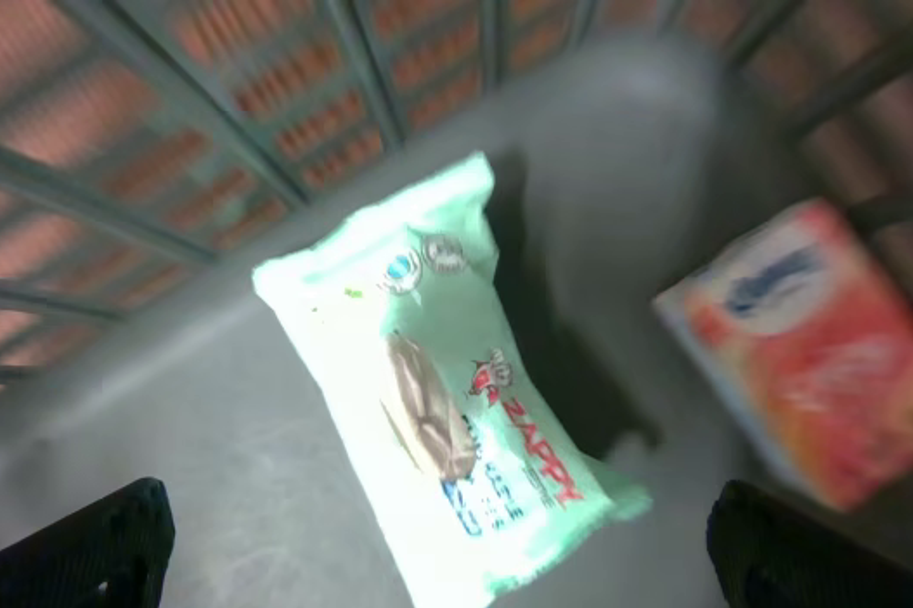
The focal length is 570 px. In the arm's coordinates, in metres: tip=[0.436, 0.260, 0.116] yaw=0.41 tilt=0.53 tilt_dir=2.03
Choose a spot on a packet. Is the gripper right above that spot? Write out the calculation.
Packet: at (491, 499)
Spot straight below the gripper: (439, 453)
Gap right in the image ~ 0.013 m
Gap up in the image ~ -0.012 m
Image right, in the arm's axes = (cos(yaw), sin(yaw)) = (cos(0.41), sin(0.41)) = (0.917, 0.399)
Image up, in the arm's axes = (-sin(yaw), cos(yaw)) = (-0.399, 0.917)
Move = gap right * image right + gap up * image up = 0.013 * (0.917, 0.399) + (-0.012) * (-0.399, 0.917) = (0.017, -0.006) m
Goal = tip + move = (0.436, 0.260) + (0.017, -0.006) = (0.453, 0.254) m
Length of the move = sqrt(0.017**2 + (-0.006)**2) = 0.018 m
Lined up (within 0.02 m)? 0.018 < 0.02, so yes
